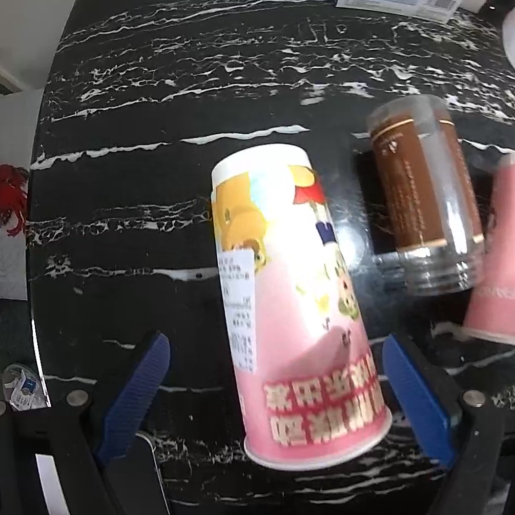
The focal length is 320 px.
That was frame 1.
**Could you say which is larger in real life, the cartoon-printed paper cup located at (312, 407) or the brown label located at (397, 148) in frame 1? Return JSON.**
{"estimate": "cartoon-printed paper cup"}

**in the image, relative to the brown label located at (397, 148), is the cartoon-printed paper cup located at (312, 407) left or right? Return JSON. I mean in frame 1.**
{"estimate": "left"}

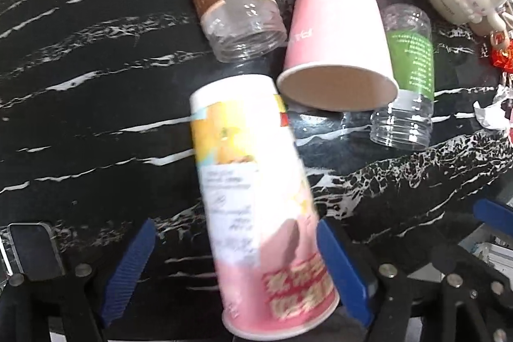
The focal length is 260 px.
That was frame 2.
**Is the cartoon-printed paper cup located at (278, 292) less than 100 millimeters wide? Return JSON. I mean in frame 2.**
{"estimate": true}

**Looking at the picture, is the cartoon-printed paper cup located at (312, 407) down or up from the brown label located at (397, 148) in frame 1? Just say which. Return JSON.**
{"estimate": "down"}

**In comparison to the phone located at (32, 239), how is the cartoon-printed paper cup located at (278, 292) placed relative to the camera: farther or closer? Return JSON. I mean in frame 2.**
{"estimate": "closer"}

